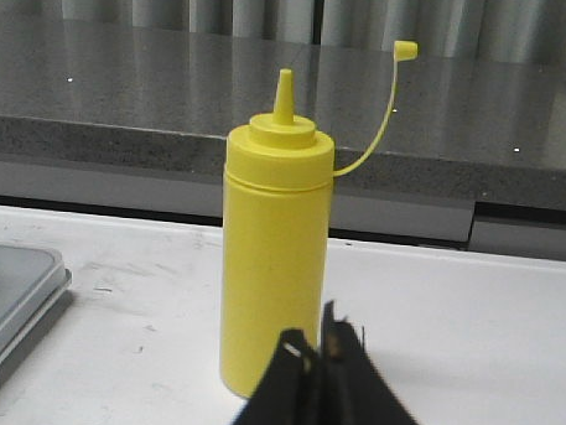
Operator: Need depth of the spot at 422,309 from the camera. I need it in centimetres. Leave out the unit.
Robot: 49.7
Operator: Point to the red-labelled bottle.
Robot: not found
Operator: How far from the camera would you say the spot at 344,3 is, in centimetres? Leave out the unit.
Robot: 111.5
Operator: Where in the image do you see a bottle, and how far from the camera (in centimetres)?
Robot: 276,254, 35.4cm
